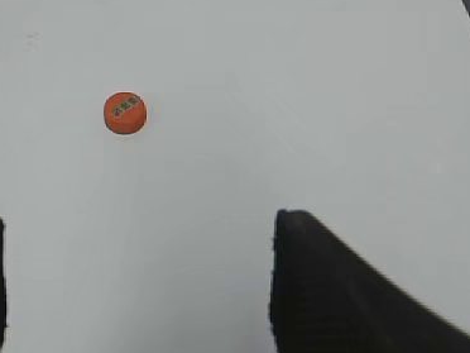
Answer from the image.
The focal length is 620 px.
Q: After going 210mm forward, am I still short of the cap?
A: yes
